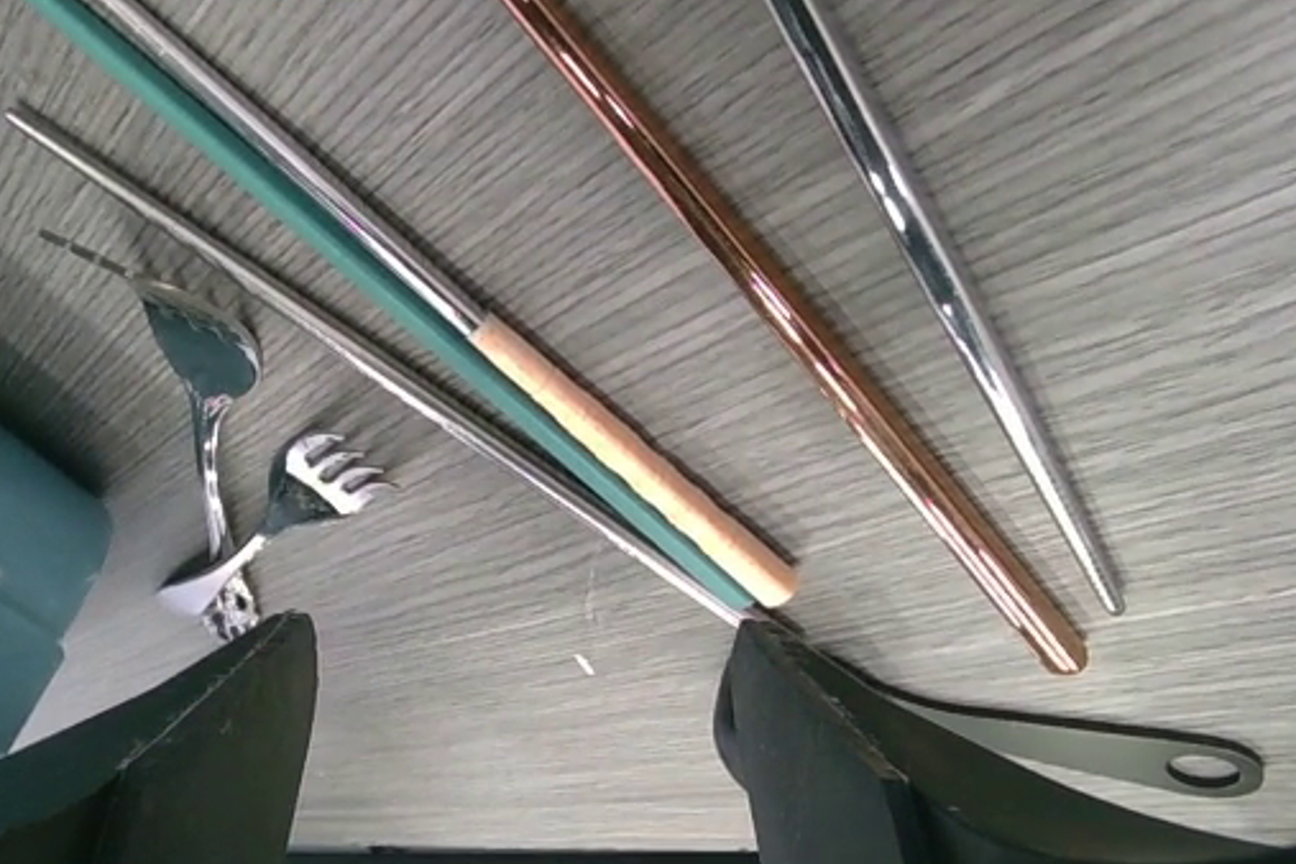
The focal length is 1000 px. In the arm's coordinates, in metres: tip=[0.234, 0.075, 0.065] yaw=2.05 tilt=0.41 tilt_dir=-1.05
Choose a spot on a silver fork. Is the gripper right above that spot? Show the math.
Silver fork: at (315, 486)
Spot straight below the gripper: (640, 406)
Offset right in the picture ≈ -0.075 m
Offset up in the picture ≈ -0.053 m
Picture right, in the arm's axes = (cos(yaw), sin(yaw)) = (cos(2.05), sin(2.05)) = (-0.461, 0.887)
Picture up, in the arm's axes = (-sin(yaw), cos(yaw)) = (-0.887, -0.461)
Move = offset right × picture right + offset up × picture up = -0.075 × (-0.461, 0.887) + (-0.053) × (-0.887, -0.461) = (0.082, -0.042) m
Target = tip + move = (0.234, 0.075) + (0.082, -0.042) = (0.316, 0.033) m
Length of the move = √(0.082² + (-0.042)²) = 0.092 m
Lined up (within 0.02 m)? 0.092 ≥ 0.02, so no
